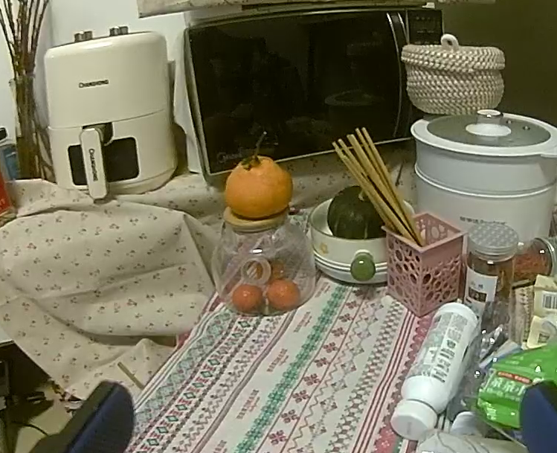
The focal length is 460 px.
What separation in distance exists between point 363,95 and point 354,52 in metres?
0.076

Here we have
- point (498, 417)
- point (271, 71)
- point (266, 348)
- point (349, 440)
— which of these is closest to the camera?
point (498, 417)

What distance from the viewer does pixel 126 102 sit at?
0.730m

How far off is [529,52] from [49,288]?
97.1cm

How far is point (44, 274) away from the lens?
2.321ft

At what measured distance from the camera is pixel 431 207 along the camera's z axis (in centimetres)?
62.2

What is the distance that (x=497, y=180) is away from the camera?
0.537 meters

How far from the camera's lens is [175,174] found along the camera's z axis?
0.852 m

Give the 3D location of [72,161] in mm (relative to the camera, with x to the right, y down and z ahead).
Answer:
(-364, -119, 745)

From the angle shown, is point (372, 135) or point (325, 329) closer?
point (325, 329)

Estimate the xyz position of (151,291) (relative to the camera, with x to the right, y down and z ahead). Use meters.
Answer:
(-0.223, 0.109, 0.771)

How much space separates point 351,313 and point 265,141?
1.050 feet

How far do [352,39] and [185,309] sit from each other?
53.0 centimetres

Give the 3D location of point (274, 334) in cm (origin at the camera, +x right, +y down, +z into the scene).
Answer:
(-0.5, 12.8, 53.5)

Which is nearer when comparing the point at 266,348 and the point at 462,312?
the point at 462,312

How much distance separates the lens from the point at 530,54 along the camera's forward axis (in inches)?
28.84

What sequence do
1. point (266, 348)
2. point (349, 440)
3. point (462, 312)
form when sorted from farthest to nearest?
point (266, 348), point (462, 312), point (349, 440)

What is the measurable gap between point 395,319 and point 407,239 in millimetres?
100

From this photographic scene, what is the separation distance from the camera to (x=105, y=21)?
87.4 cm

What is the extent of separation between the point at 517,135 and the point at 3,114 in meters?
1.001

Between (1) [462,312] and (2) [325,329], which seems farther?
(2) [325,329]

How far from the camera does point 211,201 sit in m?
0.792

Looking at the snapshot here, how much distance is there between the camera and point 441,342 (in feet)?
1.360
